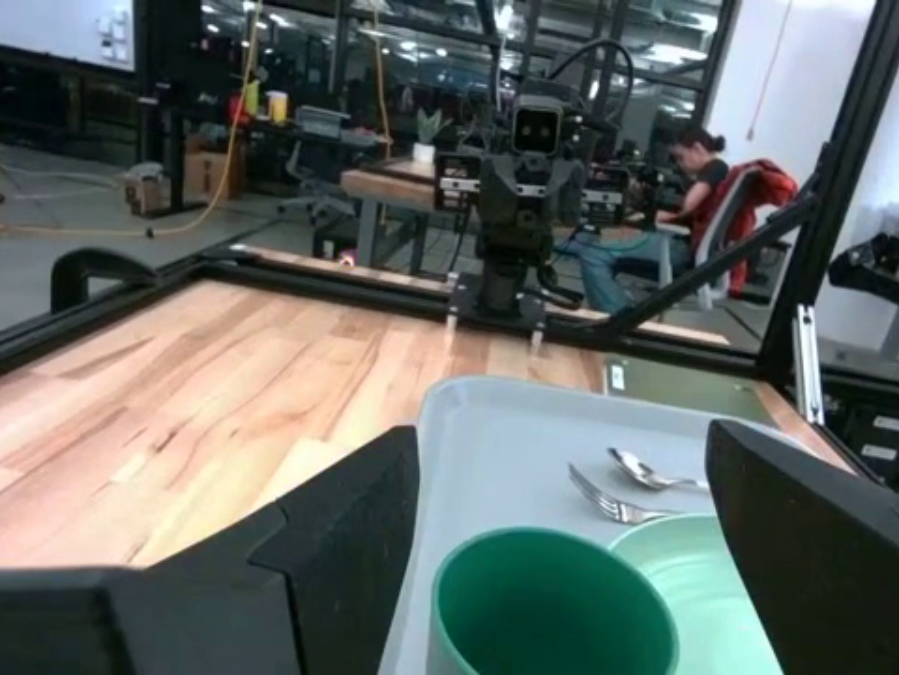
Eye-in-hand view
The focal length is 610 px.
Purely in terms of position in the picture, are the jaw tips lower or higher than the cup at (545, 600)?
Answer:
higher
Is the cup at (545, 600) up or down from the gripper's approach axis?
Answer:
down
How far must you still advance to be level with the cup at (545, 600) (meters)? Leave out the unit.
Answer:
0.087
